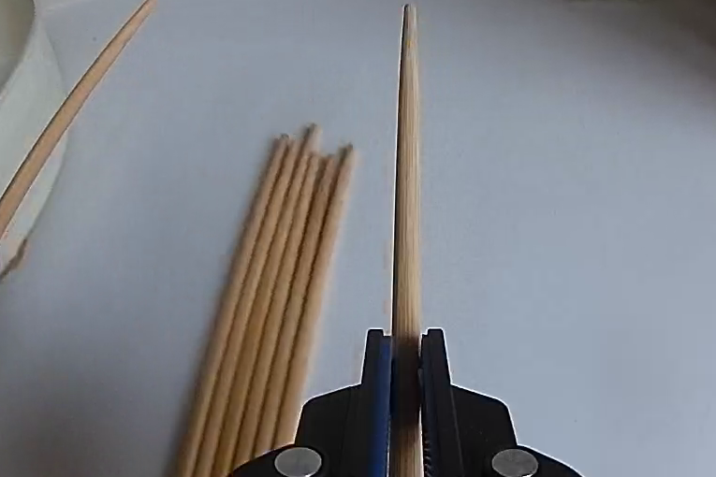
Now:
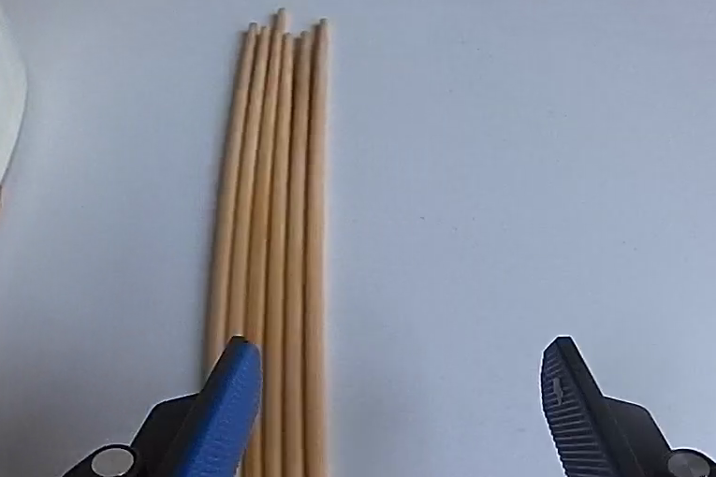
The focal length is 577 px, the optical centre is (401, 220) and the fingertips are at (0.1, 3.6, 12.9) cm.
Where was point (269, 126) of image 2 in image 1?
[278, 247]
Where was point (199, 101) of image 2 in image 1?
[222, 203]
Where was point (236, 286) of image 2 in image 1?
[219, 396]
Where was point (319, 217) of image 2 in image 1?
[306, 349]
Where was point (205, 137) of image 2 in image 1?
[219, 244]
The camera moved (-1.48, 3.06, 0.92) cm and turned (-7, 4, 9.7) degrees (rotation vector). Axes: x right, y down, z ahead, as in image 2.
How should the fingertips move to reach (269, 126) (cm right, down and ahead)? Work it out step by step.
Match in image 1: (278, 247)
Lens distortion: small
Without the rotation = (278, 247) rotated by (7, -4, -9.7) degrees = (236, 201)
Parallax in y = 201 - 126 = 75 px
Pixels from centre = 201 - 220 = -19 px
Depth = (focal length × move down - pixels from centre × move ahead) / parallax = (577 × 3.06 - (-19) × 0.92) / 75 = (1765.62 - (-17.48)) / 75 = 1783.1 / 75 = 23.8 cm
Right of the camera ≈ -5.6 cm
Down from the camera ≈ -4.0 cm
Offset = (right, down, depth) - fingertips = (-5.6, -4.0, 23.8) - (0.1, 3.6, 12.9) = (-5.7, -7.6, 10.9) cm
Would the fingertips close on that exact spot? no
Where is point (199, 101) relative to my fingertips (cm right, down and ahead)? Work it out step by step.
Match in image 1: (222, 203)
Lens distortion: too large to triangulate
Depth ≈ 25.1 cm
Right of the camera ≈ -9.3 cm
Down from the camera ≈ -5.5 cm
Offset = (right, down, depth) - fingertips = (-9.3, -5.5, 25.1) - (0.1, 3.6, 12.9) = (-9.4, -9.1, 12.2) cm
Would the fingertips close on that exact spot? no
